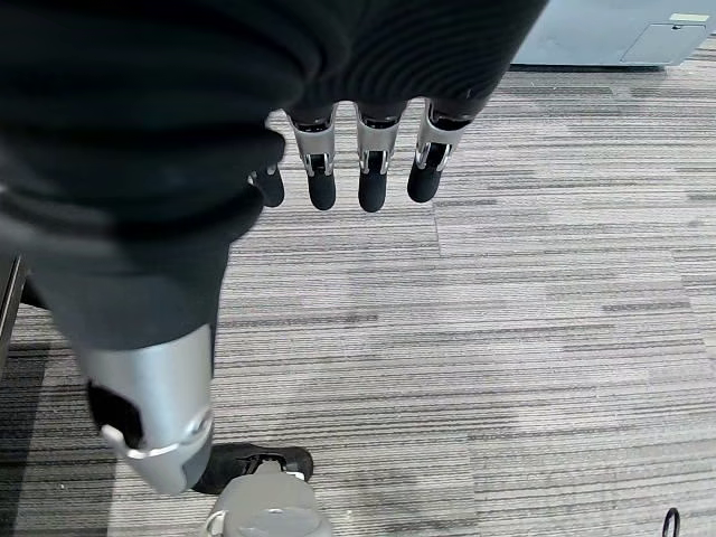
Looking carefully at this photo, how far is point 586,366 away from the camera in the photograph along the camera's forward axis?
59.5cm

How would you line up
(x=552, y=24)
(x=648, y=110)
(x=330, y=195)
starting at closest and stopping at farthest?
(x=330, y=195) < (x=552, y=24) < (x=648, y=110)

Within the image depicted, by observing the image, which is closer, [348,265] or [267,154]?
[267,154]

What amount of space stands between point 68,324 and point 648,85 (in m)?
1.164

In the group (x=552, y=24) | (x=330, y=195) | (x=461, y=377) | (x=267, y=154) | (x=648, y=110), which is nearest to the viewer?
(x=267, y=154)

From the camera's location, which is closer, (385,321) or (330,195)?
(330,195)

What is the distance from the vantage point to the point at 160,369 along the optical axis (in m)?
0.072

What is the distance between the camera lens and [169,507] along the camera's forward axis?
526 mm

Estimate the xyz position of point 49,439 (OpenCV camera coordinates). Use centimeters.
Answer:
(-45.8, 23.9, 54.8)

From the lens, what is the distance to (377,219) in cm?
66.9

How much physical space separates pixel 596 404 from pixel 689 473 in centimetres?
17.7

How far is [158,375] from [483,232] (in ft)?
2.233

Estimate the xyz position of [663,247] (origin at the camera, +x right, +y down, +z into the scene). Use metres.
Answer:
(0.619, -0.075, 0.675)

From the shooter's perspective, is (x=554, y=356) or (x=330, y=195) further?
(x=554, y=356)

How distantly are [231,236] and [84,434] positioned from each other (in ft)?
2.180

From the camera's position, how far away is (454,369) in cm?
59.1

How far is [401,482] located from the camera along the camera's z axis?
0.544 m

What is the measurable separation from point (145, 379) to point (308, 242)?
1.935 feet

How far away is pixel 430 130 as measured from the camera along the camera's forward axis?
136 mm

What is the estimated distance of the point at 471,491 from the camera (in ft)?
1.777

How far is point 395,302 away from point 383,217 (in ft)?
0.554

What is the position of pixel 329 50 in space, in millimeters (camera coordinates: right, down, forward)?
(-2, -45, 68)

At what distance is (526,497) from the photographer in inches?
21.23
